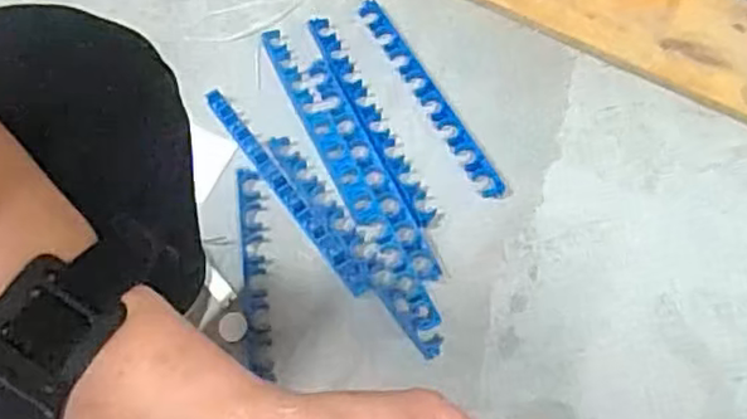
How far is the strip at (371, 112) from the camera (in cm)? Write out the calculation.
Endpoints: (311, 20), (429, 227)
Physical size ≈ 23.7 cm
Size in the image = √((429 - 311)² + (227 - 20)²) = 238 px
Focal length ≈ 790 px
Distance = focal length × physical size / size in the image = 790 × 23.7 / 238 = 78.7 cm
